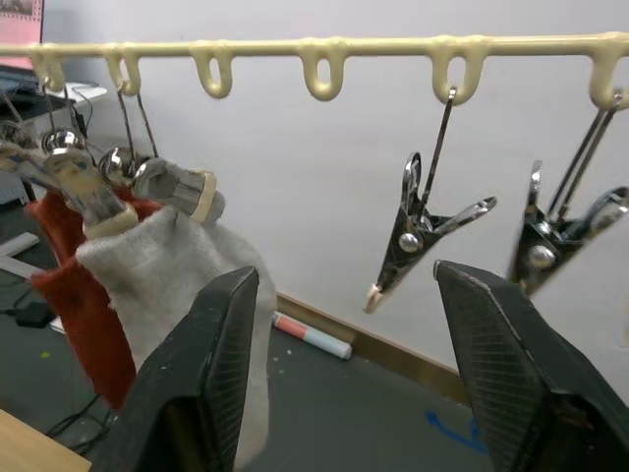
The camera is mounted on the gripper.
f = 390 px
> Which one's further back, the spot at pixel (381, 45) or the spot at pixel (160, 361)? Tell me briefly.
Farther: the spot at pixel (381, 45)
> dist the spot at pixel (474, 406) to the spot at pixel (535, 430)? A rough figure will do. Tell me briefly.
That's roughly 2cm.
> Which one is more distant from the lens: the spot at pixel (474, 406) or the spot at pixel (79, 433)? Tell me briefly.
Looks like the spot at pixel (79, 433).
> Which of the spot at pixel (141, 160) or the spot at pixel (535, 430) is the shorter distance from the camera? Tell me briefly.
Pretty sure it's the spot at pixel (535, 430).
